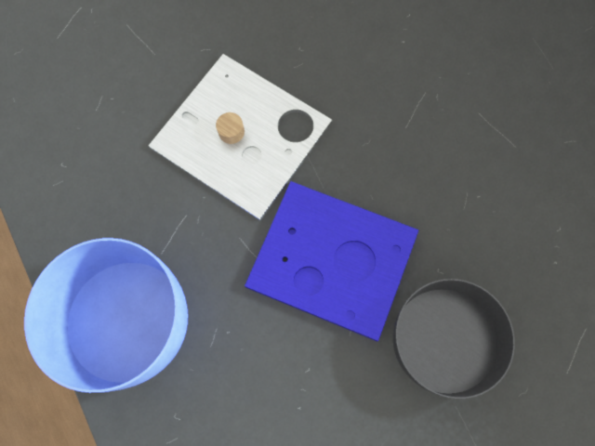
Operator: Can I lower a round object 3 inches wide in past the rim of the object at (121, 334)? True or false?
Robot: True.
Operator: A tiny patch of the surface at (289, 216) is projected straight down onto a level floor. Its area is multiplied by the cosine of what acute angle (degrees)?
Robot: Roughly 0 deg.
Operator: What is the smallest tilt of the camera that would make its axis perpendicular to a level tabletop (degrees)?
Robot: Roughly 16 deg.
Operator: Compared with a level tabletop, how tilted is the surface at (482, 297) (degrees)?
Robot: Roughly 86 deg.
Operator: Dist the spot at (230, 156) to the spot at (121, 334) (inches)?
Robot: Roughly 9 inches.
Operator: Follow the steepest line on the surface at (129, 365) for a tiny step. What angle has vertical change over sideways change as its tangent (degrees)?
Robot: Roughly 0 deg.
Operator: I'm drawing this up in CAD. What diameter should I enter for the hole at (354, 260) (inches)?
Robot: Roughly 2 inches.
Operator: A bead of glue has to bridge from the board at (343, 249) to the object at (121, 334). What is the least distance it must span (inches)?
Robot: Roughly 3 inches.
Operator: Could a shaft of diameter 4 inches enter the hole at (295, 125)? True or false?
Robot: False.
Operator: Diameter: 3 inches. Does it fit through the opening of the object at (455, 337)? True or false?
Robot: True.
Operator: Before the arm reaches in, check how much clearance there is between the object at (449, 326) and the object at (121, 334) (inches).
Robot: Roughly 9 inches.
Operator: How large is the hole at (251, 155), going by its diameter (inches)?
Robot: Roughly 1 inch.
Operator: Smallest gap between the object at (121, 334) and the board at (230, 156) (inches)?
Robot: Roughly 4 inches.
